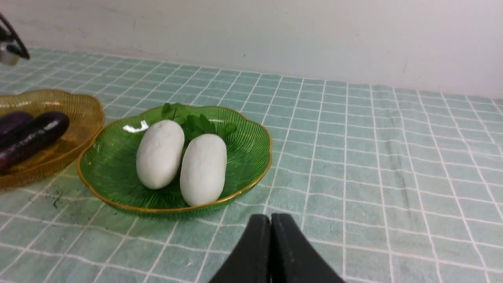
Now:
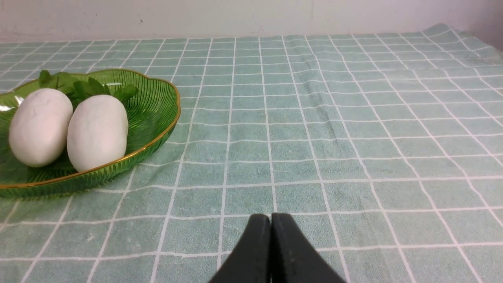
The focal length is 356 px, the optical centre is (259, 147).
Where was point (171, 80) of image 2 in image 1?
[263, 119]
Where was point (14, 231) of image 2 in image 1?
[133, 243]
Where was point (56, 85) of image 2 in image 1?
[173, 115]
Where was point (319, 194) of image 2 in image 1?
[386, 265]
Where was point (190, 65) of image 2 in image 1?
[280, 105]
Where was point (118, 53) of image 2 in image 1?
[221, 83]
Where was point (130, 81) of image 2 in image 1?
[231, 120]
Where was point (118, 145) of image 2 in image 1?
[219, 183]
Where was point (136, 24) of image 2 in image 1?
[239, 58]
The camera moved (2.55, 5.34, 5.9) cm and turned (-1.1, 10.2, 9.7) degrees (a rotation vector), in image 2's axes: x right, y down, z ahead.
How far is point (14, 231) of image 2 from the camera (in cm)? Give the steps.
In image 1: (133, 243)
Lens distortion: small
Without the rotation = (133, 243) rotated by (1.1, -10.2, -9.7) degrees = (77, 270)
Shift in x = 77 - 14 = 63 px
Pixels from centre = 77 - 259 = -182 px
Depth = (focal length * move right - pixels from centre * move ahead) / shift = (356 * 2.55 - (-182) * 5.9) / 63 = (907.8 - (-1073.8)) / 63 = 1981.6 / 63 = 31.5 cm
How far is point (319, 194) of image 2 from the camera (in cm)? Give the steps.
In image 1: (386, 265)
Lens distortion: small
Without the rotation = (386, 265) rotated by (1.1, -10.2, -9.7) degrees = (334, 235)
Shift in y = 235 - 194 = 41 px
Pixels from centre = 235 - 147 = 88 px
Depth = (focal length * move down - pixels from centre * move ahead) / shift = (356 * 5.34 - 88 * 5.9) / 41 = (1901.04 - 519.2) / 41 = 1381.84 / 41 = 33.7 cm
